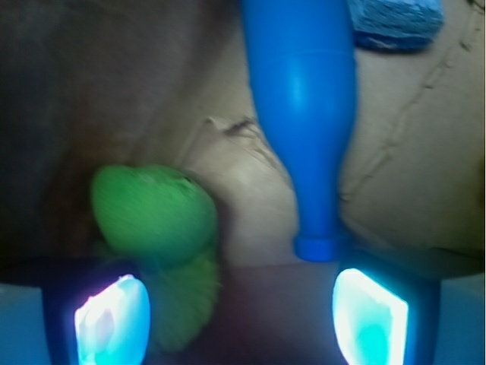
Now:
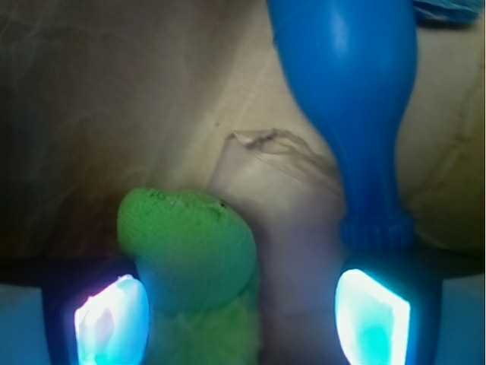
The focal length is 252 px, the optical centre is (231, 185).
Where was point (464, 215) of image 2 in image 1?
[385, 204]
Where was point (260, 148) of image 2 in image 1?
[231, 132]
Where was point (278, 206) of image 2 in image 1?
[239, 179]
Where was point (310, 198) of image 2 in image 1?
[266, 175]
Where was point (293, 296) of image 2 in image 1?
[242, 253]
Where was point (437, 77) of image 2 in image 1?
[379, 92]
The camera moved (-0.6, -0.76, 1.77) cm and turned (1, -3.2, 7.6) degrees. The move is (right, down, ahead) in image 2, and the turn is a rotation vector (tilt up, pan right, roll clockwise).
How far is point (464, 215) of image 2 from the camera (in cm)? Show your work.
In image 1: (385, 204)
Lens distortion: too large to triangulate
Depth by eye ≈ 6.2 cm
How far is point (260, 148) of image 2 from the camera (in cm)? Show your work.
In image 1: (231, 132)
Lens distortion: small
With the camera's turn undone = (231, 132) rotated by (-1, 3.2, -7.6) degrees = (238, 136)
Parallax in x = 238 − 260 = -22 px
Pixels from centre = 238 − 231 = 7 px
Depth = (focal length × move right − pixels from centre × move ahead) / parallax = (252 × (-0.6) − 7 × 1.77) / (-22) = (-151.2 − 12.39) / (-22) = -163.59 / (-22) = 7.4 cm
